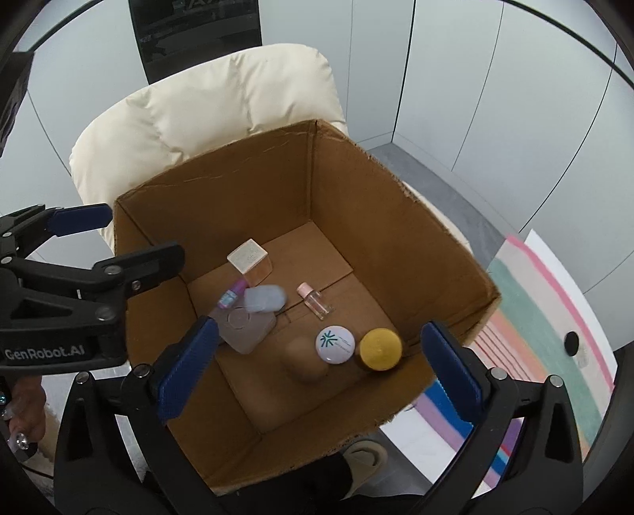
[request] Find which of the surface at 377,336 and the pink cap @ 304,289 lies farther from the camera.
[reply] The pink cap @ 304,289.
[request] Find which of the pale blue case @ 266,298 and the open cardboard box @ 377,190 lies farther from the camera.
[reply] The pale blue case.
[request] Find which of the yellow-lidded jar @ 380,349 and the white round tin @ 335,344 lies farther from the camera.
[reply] The white round tin.
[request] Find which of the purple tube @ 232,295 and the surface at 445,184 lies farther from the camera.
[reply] The surface at 445,184.
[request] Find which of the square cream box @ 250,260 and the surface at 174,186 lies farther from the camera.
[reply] The square cream box @ 250,260.
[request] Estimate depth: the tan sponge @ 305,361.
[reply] ~0.330 m.
